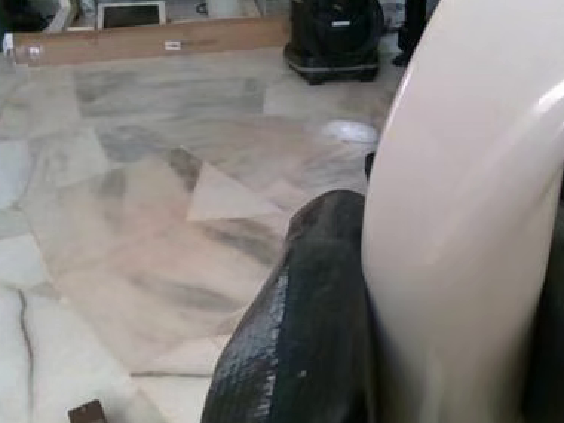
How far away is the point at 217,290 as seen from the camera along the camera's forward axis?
105.8 centimetres

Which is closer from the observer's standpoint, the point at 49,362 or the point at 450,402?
the point at 450,402

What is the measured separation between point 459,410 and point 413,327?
13 millimetres

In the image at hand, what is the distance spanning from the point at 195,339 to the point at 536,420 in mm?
940

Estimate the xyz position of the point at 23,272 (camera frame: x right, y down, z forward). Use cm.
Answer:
(-46.1, 11.0, 113.2)

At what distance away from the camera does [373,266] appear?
0.207 ft

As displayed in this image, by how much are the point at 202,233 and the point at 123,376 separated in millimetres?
345

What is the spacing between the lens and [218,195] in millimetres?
1294

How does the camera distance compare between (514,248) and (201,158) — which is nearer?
(514,248)

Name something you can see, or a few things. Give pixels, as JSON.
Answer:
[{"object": "dustpan handle", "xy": [497, 159]}]

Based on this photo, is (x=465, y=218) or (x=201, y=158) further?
(x=201, y=158)

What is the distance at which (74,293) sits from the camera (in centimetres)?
107.7

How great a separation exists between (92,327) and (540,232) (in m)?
1.023

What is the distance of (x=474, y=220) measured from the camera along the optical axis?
0.183ft

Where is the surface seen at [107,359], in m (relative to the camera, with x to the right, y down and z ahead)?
(-0.265, 0.229, 0.955)

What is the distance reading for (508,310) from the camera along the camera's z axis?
62mm

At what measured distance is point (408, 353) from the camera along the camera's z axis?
0.217 feet

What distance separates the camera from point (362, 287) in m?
0.064
